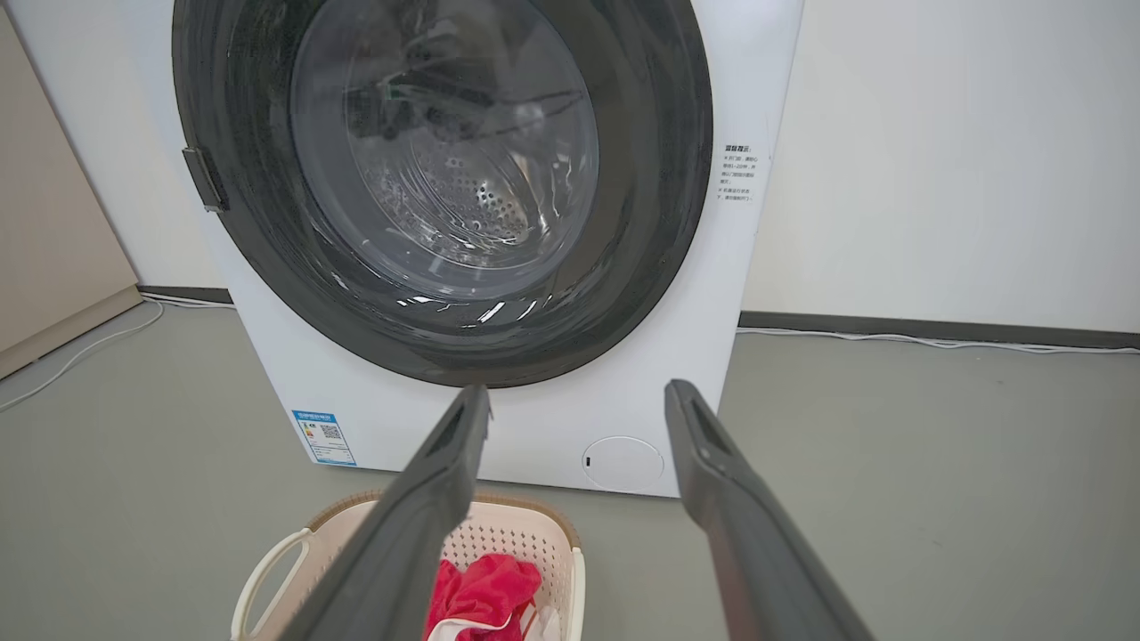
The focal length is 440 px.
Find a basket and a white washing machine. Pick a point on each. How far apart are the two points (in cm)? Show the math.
Basket: at (512, 526), depth ≈ 49.2 cm
White washing machine: at (481, 163), depth ≈ 44.6 cm
Offset in the image plane ≈ 39.1 cm
Depth offset = 49.2 - 44.6 = 4.6 cm
Distance = √(offset in the image plane² + depth offset²) = √(39.1² + 4.6²) = 39.4 cm
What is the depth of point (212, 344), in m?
1.010
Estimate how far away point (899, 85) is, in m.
0.674
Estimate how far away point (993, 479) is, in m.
0.642
